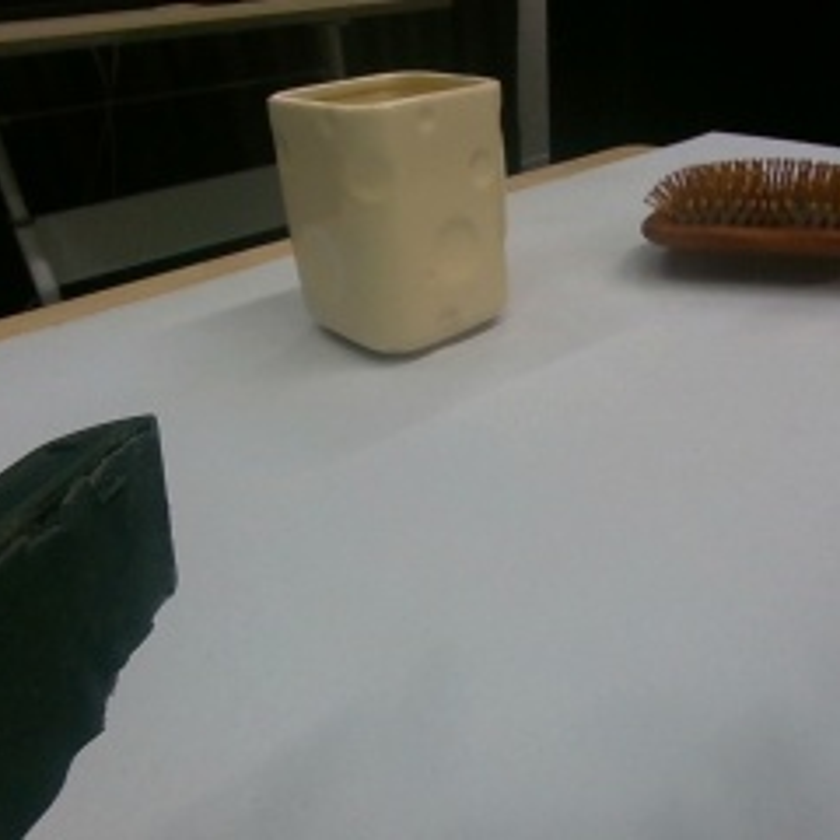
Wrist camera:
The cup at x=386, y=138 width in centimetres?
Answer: About 9.7cm across.
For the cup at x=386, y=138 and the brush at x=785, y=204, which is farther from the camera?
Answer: I think the brush.
